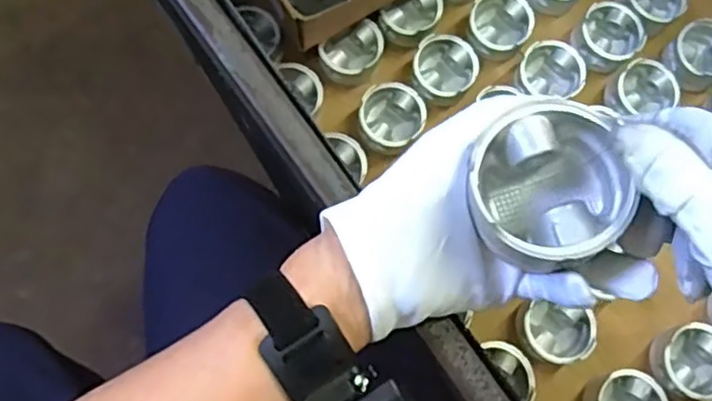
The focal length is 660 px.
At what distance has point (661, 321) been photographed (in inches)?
29.76

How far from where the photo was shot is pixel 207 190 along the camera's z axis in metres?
0.572

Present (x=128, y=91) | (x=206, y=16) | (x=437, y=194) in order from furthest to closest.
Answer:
(x=128, y=91) > (x=206, y=16) > (x=437, y=194)

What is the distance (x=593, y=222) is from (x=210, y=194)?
35.7cm

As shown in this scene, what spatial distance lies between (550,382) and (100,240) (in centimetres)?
69.4

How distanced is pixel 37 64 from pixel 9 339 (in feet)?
2.022

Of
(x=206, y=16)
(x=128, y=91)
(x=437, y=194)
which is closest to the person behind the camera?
(x=437, y=194)

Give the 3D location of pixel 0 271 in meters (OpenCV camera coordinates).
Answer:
(-0.534, 0.103, 1.043)

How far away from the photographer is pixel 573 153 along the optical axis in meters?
0.344

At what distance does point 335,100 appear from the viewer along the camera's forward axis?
81.3 cm

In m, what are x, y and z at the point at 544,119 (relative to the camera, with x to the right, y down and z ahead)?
(0.094, -0.040, 0.318)

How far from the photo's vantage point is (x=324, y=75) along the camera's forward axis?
31.90 inches

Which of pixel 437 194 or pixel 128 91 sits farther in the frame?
pixel 128 91

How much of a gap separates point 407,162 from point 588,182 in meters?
0.096

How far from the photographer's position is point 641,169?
27.6cm

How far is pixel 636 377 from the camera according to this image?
0.710m

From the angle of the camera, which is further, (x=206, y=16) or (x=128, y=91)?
(x=128, y=91)

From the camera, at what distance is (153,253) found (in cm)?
56.1

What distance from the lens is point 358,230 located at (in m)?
0.325

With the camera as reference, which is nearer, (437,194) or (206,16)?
(437,194)

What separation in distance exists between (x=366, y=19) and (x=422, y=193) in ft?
1.691

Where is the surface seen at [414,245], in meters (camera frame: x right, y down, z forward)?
(0.029, 0.021, 0.324)

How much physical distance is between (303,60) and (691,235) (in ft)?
2.005
